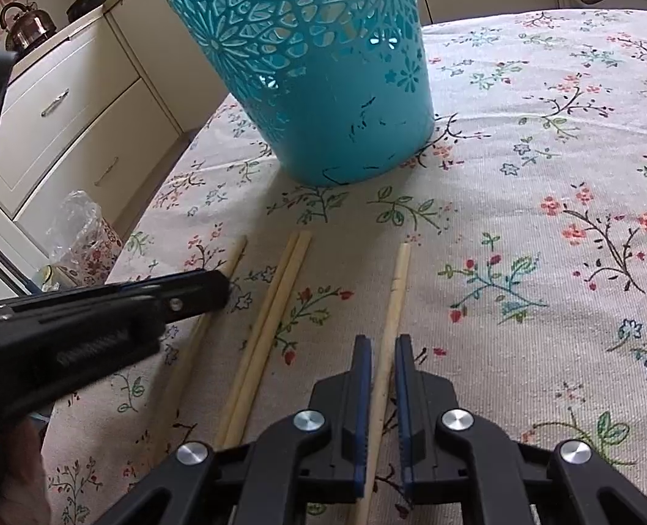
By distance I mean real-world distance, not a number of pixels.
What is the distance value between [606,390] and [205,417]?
15.2 cm

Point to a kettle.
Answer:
(26,25)

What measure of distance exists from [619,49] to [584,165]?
0.167m

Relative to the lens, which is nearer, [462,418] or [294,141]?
[462,418]

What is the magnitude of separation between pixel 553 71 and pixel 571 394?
223mm

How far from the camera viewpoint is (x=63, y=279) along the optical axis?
87.2 cm

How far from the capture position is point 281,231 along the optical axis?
0.202 meters

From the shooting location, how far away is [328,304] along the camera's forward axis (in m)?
0.158

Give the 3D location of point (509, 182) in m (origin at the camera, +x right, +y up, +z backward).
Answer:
(0.086, 0.038, -0.158)

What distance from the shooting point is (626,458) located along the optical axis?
71mm

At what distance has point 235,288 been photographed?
18.8 centimetres

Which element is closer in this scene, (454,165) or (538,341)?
(538,341)

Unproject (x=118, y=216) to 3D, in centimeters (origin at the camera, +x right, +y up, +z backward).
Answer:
(-77.4, 16.4, -125.5)

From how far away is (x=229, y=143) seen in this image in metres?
0.304

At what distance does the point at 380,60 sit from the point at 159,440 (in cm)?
20.0

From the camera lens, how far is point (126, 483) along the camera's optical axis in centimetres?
13.7

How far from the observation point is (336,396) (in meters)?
0.093

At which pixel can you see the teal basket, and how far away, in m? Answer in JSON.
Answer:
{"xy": [310, 55], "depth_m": 0.144}

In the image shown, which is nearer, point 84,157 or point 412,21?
point 412,21

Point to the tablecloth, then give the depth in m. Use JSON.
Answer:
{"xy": [630, 190], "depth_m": 0.125}
